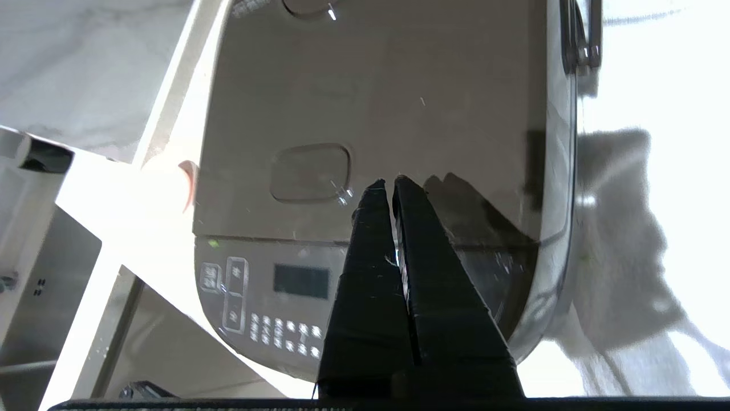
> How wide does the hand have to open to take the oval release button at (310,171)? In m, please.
0.034 m, roughly.
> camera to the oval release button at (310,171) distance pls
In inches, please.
About 8.2 in.
